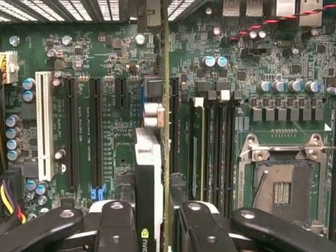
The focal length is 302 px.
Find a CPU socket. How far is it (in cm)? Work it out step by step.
Pixel: (281, 185)
Edge pixels: (238, 179), (325, 183)
Size in the image = sqrt((325 - 238)^2 + (183 - 179)^2) = 87 px
True size ≈ 7.6 cm
Distance = focal length * true size / size in the image = 302 * 7.6 / 87 = 26.4 cm
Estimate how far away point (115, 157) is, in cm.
24.9
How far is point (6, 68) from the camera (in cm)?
21.7
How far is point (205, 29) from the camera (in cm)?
24.3
